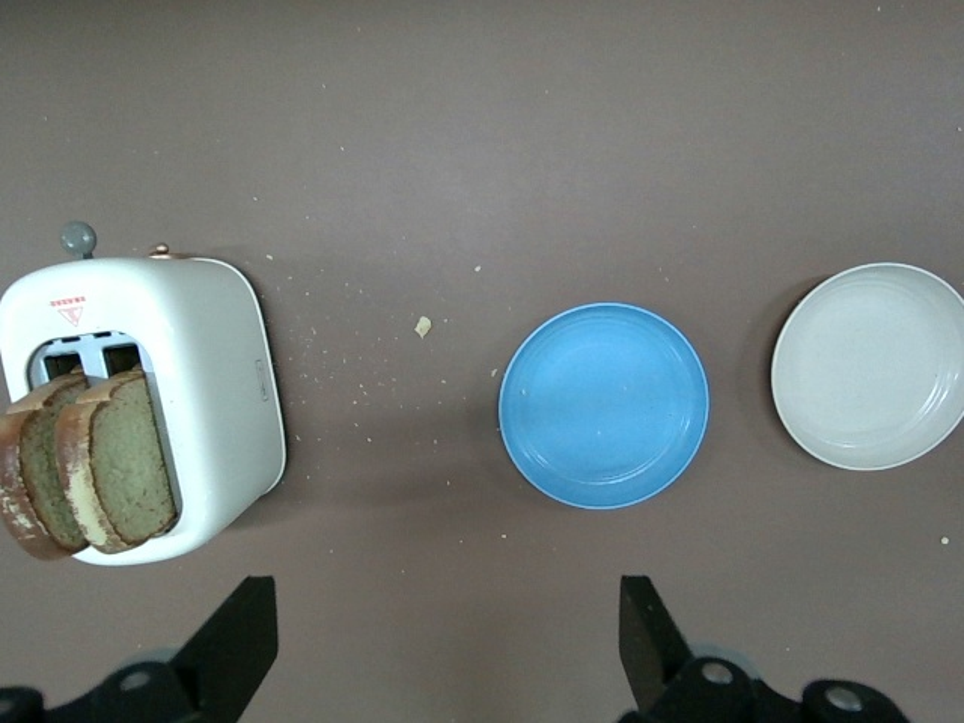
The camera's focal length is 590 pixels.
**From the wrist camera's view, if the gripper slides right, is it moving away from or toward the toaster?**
away from

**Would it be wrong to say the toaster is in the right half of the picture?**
yes

